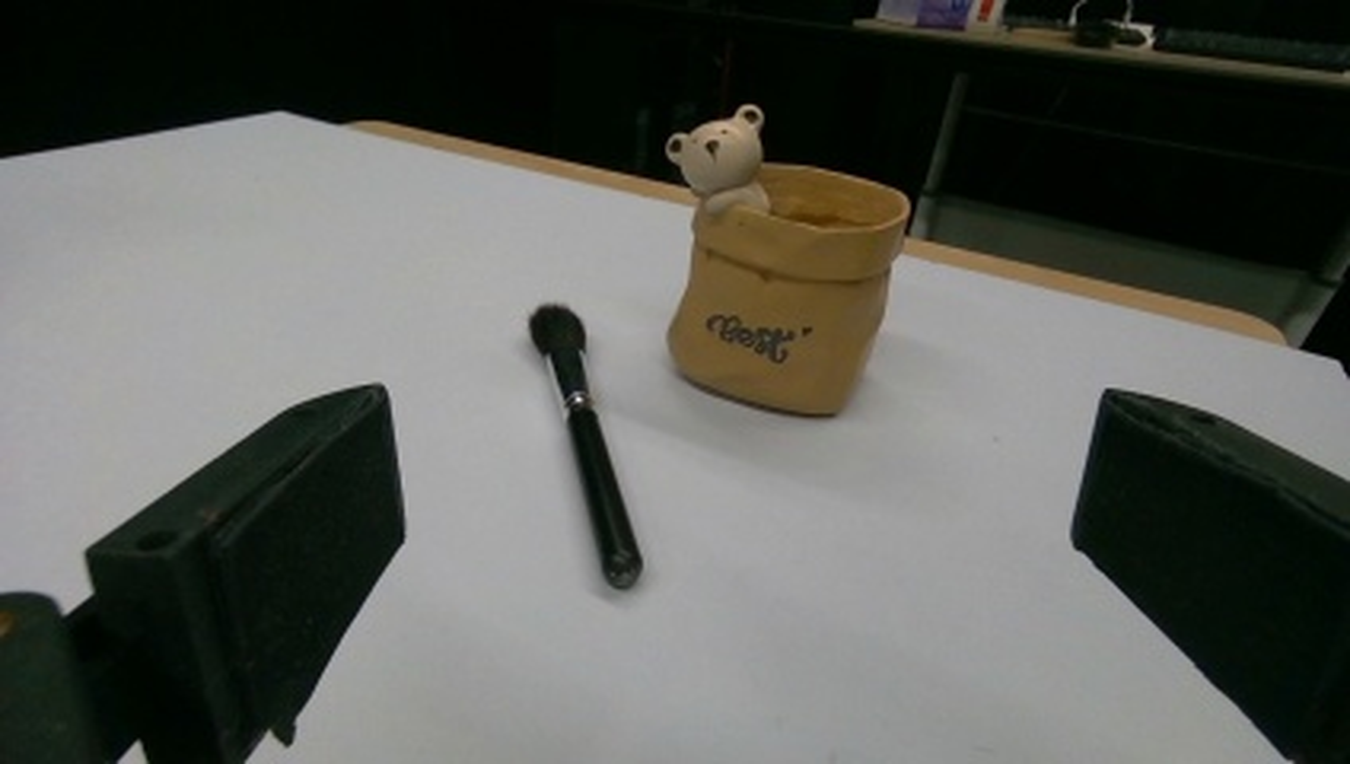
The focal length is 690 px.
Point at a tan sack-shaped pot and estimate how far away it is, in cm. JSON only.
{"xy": [781, 313], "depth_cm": 24.5}
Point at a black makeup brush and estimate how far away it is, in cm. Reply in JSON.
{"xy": [555, 326], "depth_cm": 29.0}
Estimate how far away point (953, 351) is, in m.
0.32
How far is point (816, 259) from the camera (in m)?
0.23
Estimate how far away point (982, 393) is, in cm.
29.2
